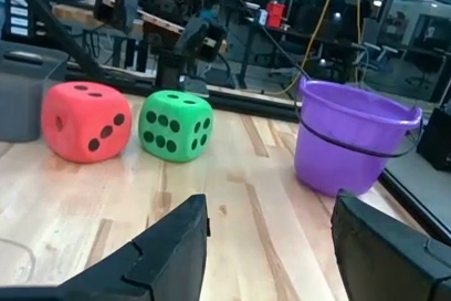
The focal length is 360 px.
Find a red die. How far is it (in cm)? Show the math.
Pixel: (86, 117)
Edge pixels: (41, 122), (130, 122)
Size in pixels = 130 - 41 = 89 px
True size ≈ 10.5 cm
Distance = focal length * true size / size in pixels = 360 * 10.5 / 89 = 42.5 cm
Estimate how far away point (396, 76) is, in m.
4.719
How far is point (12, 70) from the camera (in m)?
0.582
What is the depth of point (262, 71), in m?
4.551
